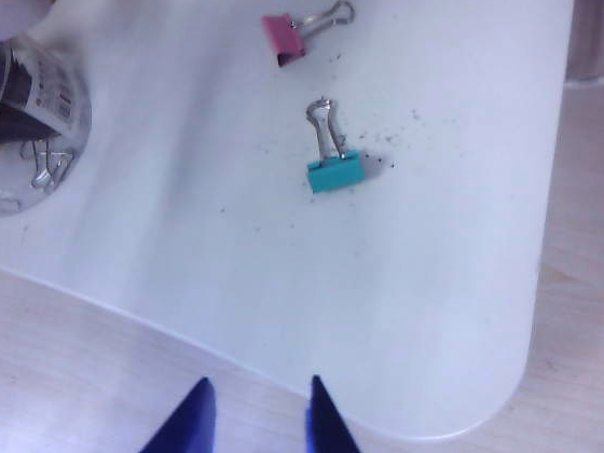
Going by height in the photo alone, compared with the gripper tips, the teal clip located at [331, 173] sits higher.
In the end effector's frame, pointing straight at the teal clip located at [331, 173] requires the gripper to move down.
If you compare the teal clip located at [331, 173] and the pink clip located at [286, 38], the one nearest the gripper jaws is the teal clip.
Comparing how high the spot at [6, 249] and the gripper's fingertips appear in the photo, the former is higher.
